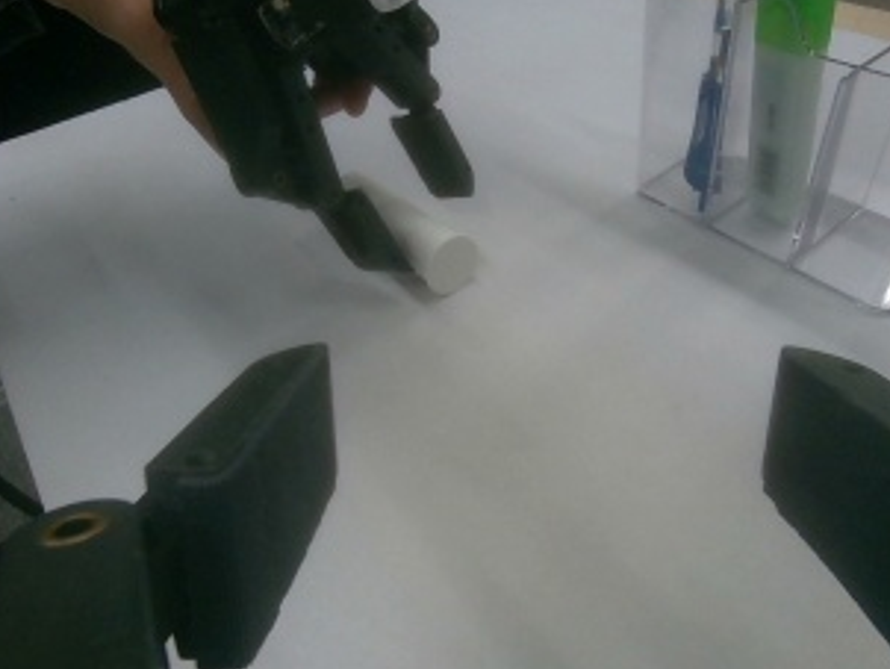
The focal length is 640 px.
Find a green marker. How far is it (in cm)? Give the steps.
Location: (785, 86)
Endpoints: (752, 99), (817, 105)
Span in the image = sqrt((817 - 752)^2 + (105 - 99)^2) = 65 px
Real span: about 2.3 cm
Distance from the camera = focal length * real span / span in the image = 640 * 2.3 / 65 = 22.6 cm
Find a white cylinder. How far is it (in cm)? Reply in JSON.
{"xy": [443, 251], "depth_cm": 25.9}
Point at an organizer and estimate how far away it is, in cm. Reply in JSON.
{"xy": [829, 139], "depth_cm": 21.6}
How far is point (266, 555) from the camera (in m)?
0.07
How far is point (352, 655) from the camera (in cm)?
17.5
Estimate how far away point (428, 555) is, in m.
0.19
